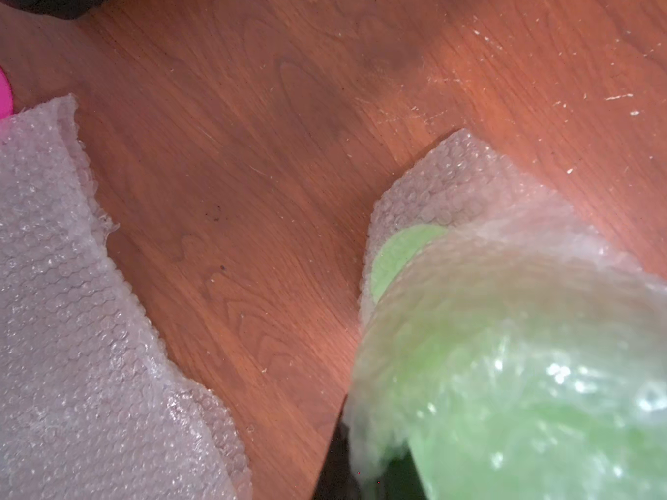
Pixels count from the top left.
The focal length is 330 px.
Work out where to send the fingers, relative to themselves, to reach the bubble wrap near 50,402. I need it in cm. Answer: 24.2 cm to the left, 14.5 cm down, 9.9 cm forward
